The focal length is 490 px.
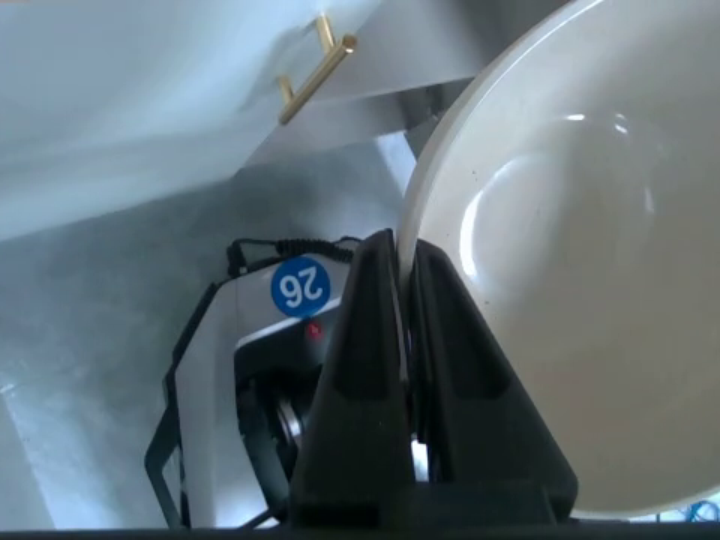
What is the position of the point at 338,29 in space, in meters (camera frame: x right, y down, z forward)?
(-0.016, -0.175, 0.354)

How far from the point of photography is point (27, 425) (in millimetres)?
732

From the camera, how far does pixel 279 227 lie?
903 mm

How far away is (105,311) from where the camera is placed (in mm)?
781

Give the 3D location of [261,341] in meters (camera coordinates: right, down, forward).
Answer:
(-0.140, 0.102, 0.693)

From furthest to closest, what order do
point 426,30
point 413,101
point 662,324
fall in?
point 413,101, point 426,30, point 662,324

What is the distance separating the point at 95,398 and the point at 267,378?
0.301 meters

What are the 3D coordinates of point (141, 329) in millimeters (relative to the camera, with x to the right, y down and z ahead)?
(-357, 97, 793)

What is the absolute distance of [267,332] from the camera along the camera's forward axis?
69.5 centimetres

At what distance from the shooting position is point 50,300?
0.739 metres

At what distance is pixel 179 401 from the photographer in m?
0.660

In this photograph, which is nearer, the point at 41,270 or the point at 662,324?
the point at 662,324

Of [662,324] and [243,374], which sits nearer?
[662,324]

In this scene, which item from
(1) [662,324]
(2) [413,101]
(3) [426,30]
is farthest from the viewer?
(2) [413,101]

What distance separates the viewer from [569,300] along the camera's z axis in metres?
0.170

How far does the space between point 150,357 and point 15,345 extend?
189 millimetres

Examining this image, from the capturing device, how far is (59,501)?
0.754 m

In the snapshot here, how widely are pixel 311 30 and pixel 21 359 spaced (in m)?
0.681

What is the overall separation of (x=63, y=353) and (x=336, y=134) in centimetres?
59.3

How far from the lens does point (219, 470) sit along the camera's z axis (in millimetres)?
676

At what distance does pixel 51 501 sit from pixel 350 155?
777 millimetres

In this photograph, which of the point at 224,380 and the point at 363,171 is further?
the point at 363,171

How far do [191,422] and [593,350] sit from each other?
2.013 ft
